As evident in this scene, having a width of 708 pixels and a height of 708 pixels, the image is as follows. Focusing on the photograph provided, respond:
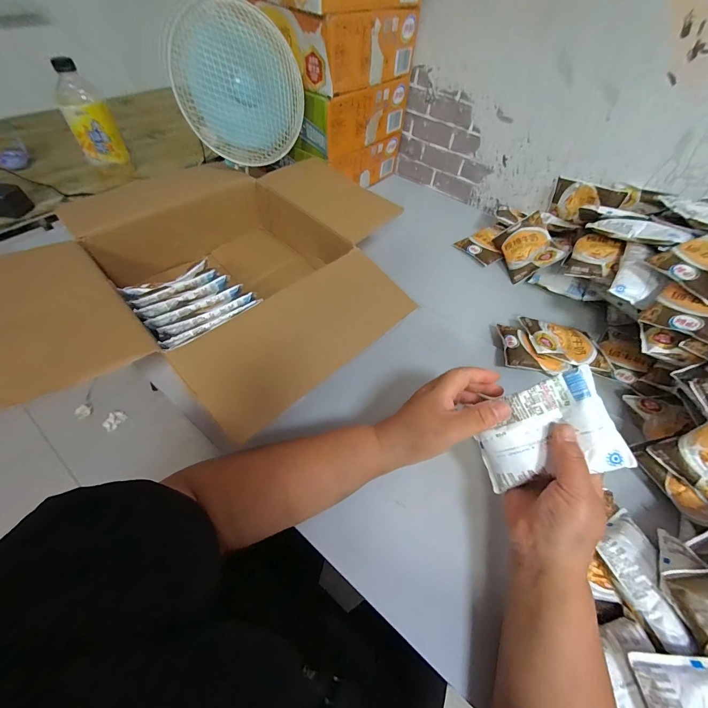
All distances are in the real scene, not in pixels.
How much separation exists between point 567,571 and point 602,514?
5.7 centimetres

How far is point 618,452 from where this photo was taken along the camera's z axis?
287 millimetres

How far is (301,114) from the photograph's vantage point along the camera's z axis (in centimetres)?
59.2

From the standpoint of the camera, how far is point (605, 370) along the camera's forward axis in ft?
1.587

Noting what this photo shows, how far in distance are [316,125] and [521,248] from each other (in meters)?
0.472

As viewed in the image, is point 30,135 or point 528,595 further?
point 30,135

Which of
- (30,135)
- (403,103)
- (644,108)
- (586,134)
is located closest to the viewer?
(644,108)

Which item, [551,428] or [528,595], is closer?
[528,595]

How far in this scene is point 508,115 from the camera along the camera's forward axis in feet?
2.129

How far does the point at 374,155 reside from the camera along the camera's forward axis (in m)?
0.773

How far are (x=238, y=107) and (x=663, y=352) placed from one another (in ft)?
2.428

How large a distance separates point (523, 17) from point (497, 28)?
4.7cm

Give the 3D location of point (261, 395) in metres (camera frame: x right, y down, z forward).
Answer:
(-0.112, 0.051, 0.380)

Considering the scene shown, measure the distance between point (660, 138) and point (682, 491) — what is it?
574mm

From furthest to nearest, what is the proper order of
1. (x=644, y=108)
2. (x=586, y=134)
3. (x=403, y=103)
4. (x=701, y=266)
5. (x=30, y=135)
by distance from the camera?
(x=30, y=135)
(x=403, y=103)
(x=586, y=134)
(x=644, y=108)
(x=701, y=266)

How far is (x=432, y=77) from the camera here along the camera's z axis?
0.690 meters

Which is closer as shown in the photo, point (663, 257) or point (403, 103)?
point (663, 257)

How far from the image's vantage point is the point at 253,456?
310 millimetres

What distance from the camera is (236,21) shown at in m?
0.458

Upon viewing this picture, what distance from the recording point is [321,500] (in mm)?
305

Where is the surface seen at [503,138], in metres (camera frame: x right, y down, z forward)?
(0.324, -0.466, 0.677)

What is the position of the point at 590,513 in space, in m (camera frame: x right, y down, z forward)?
(0.201, 0.136, 0.266)

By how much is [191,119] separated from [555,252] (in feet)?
2.233
